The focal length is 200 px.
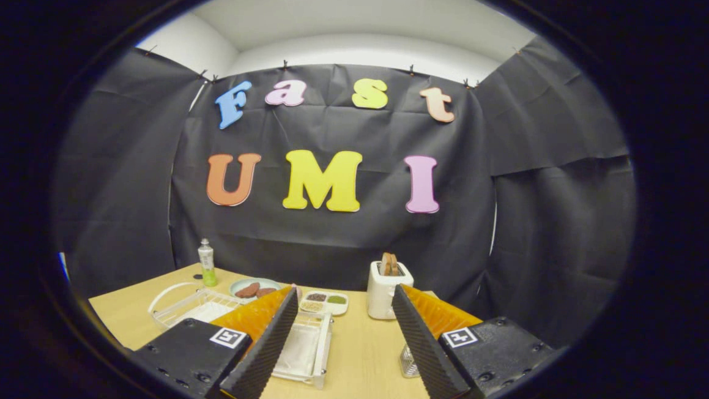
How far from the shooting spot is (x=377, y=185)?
90.7 cm

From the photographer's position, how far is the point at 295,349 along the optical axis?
11.76 inches

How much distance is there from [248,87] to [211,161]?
566 millimetres

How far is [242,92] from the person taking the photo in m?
0.872

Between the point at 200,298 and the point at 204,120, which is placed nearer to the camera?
the point at 200,298

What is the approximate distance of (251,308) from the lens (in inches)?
3.53

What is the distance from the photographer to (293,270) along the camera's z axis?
2.754ft

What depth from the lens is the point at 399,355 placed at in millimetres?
309

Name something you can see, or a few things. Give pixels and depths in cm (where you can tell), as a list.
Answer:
- divided dish (325, 302): 58.9 cm
- dish rack (186, 304)
- small wire basket (410, 361)
- counter (355, 359)
- bottle (207, 263): 54.2 cm
- toaster (387, 287): 49.7 cm

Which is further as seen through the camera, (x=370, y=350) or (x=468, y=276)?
(x=468, y=276)

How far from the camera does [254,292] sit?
568 mm

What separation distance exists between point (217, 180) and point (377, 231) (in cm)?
86.9

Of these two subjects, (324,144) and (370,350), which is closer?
(370,350)

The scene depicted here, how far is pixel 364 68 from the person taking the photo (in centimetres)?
95.5

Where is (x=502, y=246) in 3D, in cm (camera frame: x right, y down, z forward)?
(74.5, 25.0, 74.9)

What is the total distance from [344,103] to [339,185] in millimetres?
520

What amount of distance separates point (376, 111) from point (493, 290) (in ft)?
4.026

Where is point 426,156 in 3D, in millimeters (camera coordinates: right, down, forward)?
(359, -246, 918)
